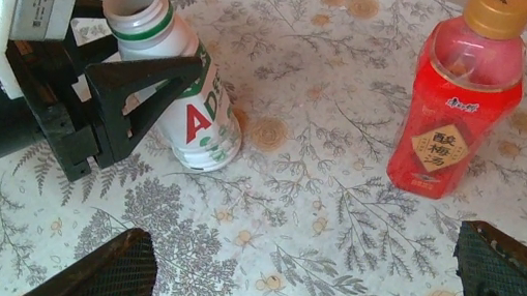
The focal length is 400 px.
(1) Euclidean distance, fingertips → the white bottle near column 198, row 123?
Solution: Approx. 23.9 centimeters.
(2) Exercise: find the lateral displacement from the fingertips to the gold cap near column 501, row 2.
Solution: Right by 9.6 centimeters.
(3) Advance the TCP 5 centimeters along its approach direction: would it remain short of the gold cap near column 501, row 2? True or false?
Solution: True.
(4) Find how much the gold cap near column 501, row 2 is above or below the end effector axis, per the wrist camera.
Solution: Up by 3.1 centimeters.
